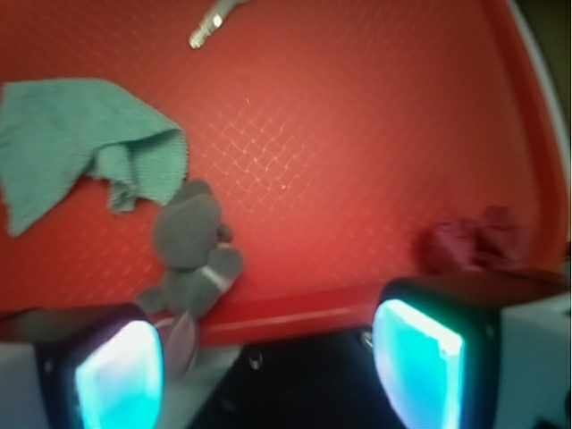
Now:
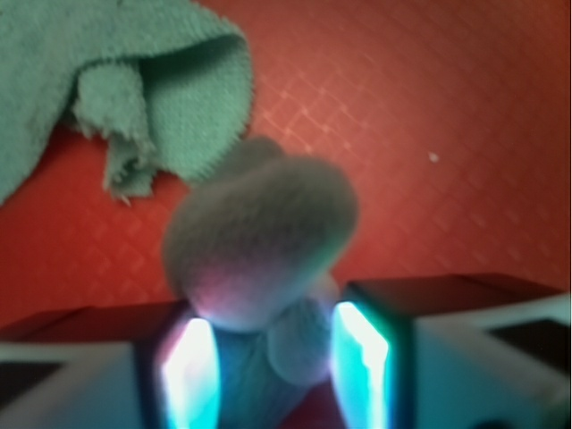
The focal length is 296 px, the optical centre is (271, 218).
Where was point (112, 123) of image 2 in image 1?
[116, 177]
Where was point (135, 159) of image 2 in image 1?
[126, 192]
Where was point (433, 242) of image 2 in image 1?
[284, 230]
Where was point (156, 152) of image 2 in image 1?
[138, 188]
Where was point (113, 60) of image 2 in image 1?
[115, 143]
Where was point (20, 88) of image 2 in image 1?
[52, 150]
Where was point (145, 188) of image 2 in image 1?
[130, 206]
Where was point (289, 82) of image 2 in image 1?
[207, 149]
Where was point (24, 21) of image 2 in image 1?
[51, 109]
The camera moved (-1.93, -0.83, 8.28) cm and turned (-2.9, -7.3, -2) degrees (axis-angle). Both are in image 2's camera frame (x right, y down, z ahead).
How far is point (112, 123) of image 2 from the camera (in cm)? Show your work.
Same point in image 1: (116, 177)
Lens distortion: small
With the camera's turn undone = (116, 177) rotated by (2.9, 7.3, 2) degrees = (162, 160)
Shift in x = 162 - 112 = 50 px
Pixels from centre = 162 - 271 = -109 px
Depth = (focal length * move right - pixels from centre * move ahead) / shift = (296 * (-1.93) - (-109) * 8.28) / 50 = (-571.28 - (-902.52)) / 50 = 331.24 / 50 = 6.6 cm
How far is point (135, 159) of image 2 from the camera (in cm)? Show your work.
Same point in image 1: (126, 192)
Lens distortion: small
With the camera's turn undone = (126, 192) rotated by (2.9, 7.3, 2) degrees = (171, 174)
Shift in x = 171 - 135 = 36 px
Pixels from centre = 171 - 271 = -100 px
Depth = (focal length * move right - pixels from centre * move ahead) / shift = (296 * (-1.93) - (-100) * 8.28) / 36 = (-571.28 - (-828)) / 36 = 256.72 / 36 = 7.1 cm
